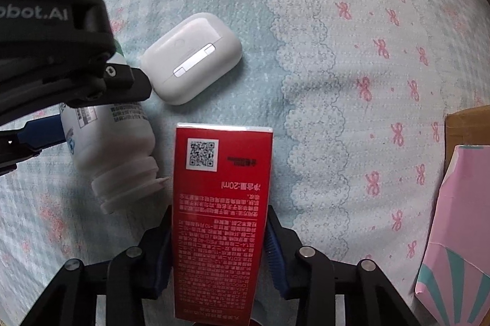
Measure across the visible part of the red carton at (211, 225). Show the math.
Actual span ≈ 4.0 cm
Edges: (172, 223), (264, 228)
Span in pixels = √((264 - 172)² + (228 - 223)²) = 92 px
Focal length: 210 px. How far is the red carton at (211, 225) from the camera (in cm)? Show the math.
Depth = focal length · actual span / span in pixels = 210 · 4.0 / 92 = 9.1 cm
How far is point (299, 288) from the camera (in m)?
0.063
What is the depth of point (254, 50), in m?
0.117
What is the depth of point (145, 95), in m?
0.102
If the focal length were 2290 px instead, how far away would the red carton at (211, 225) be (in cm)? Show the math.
Depth = focal length · actual span / span in pixels = 2290 · 4.0 / 92 = 99.6 cm
